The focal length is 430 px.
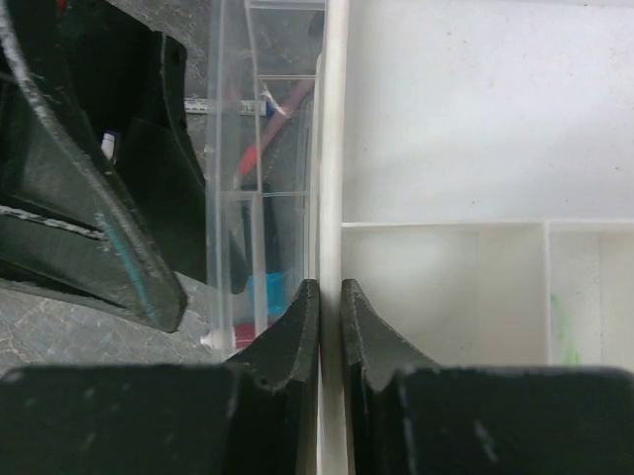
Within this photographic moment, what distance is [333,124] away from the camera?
13.6cm

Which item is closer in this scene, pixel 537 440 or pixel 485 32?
pixel 537 440

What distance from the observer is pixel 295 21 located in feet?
1.20

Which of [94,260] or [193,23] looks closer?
[94,260]

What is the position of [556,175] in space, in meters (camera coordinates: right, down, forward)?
(0.114, -0.030, 0.198)

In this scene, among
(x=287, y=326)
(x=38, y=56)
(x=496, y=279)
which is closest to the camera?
(x=287, y=326)

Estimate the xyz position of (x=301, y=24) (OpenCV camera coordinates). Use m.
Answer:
(-0.013, -0.182, 0.364)

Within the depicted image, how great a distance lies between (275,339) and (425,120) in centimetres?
14.4

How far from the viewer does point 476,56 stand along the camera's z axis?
200mm

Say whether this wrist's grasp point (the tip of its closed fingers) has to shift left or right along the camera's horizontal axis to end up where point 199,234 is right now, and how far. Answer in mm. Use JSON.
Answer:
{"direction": "left", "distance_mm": 59}

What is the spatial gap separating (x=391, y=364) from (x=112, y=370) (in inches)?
2.08

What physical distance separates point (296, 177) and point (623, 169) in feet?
0.76

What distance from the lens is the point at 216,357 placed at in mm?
352

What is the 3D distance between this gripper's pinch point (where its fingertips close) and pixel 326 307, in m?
0.04

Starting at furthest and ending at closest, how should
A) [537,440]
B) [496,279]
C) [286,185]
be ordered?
[286,185], [496,279], [537,440]

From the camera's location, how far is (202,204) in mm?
197

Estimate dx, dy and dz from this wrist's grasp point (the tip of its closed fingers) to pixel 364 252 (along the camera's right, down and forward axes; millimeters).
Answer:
(16, -10, 40)

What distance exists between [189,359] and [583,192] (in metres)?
0.30

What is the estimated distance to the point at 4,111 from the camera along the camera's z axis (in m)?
0.14

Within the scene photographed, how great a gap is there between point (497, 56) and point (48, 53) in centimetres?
18.3

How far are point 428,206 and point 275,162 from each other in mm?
192

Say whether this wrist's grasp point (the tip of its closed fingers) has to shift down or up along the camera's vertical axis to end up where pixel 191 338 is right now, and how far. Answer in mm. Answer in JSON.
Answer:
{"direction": "down", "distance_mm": 65}

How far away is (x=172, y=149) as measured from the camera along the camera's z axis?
0.647 ft

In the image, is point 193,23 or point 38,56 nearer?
point 38,56

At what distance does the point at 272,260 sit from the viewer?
0.36m

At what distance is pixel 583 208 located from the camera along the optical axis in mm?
198

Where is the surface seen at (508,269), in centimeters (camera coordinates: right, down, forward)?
(8.3, 1.4, 18.0)
